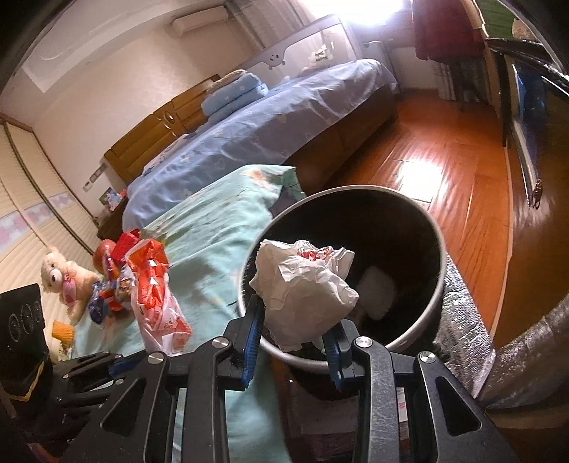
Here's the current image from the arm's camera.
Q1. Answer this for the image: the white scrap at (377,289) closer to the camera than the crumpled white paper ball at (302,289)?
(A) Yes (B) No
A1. B

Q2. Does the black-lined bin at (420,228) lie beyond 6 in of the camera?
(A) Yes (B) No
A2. A

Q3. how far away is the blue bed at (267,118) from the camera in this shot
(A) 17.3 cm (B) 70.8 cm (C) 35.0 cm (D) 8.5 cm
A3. B

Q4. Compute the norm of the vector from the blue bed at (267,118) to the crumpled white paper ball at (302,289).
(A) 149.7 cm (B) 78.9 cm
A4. B

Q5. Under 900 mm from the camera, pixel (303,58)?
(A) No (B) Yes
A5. A

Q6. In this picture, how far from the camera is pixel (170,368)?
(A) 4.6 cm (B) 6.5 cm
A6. B

